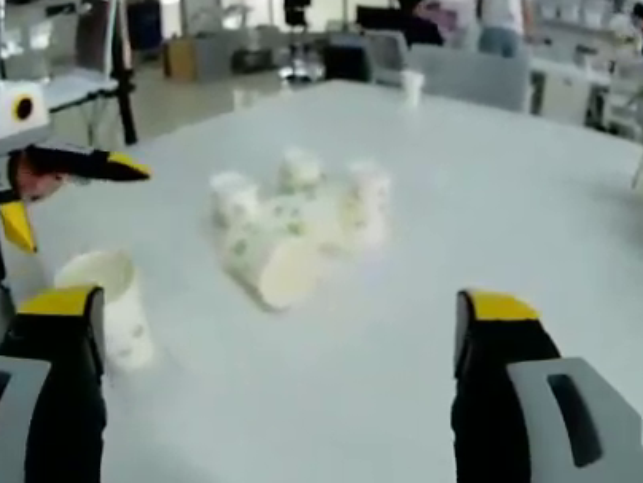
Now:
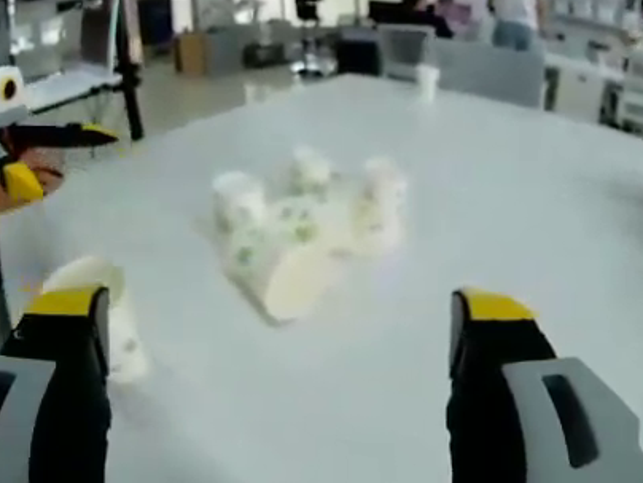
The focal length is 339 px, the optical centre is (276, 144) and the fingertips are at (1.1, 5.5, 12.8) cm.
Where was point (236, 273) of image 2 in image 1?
[232, 266]
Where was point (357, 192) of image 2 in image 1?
[344, 191]
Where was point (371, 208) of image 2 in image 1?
[356, 205]
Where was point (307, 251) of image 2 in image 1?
[299, 245]
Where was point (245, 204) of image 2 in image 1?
[240, 202]
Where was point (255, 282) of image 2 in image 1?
[250, 274]
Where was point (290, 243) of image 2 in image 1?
[282, 236]
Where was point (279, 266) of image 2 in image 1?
[272, 259]
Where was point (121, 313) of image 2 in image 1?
[131, 298]
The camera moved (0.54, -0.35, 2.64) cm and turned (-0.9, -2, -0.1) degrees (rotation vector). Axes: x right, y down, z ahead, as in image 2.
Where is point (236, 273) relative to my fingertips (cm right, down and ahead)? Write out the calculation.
Match in image 1: (232, 266)
Lens distortion: too large to triangulate
Depth by eye ≈ 30.1 cm
Right of the camera ≈ -3.8 cm
Down from the camera ≈ 12.2 cm
From the fingertips = (right, down, depth) − fingertips = (-3.8, 12.2, 30.1) − (1.1, 5.5, 12.8) = (-4.9, 6.7, 17.3) cm
Would closing now pinch that exact spot? no
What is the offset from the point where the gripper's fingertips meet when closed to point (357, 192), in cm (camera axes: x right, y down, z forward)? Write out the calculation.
Match in image 1: (344, 191)
Lens distortion: small
Without the rotation = (344, 191) rotated by (0.9, 2, 0.1) degrees = (356, 186)
Disparity in y = 186 − 192 = -6 px, too small to triangulate
Depth by eye ≈ 34.8 cm
Right of the camera ≈ 8.5 cm
Down from the camera ≈ 5.0 cm
From the fingertips = (right, down, depth) − fingertips = (8.5, 5.0, 34.8) − (1.1, 5.5, 12.8) = (7.4, -0.5, 22.0) cm
Would closing now pinch that exact spot? no
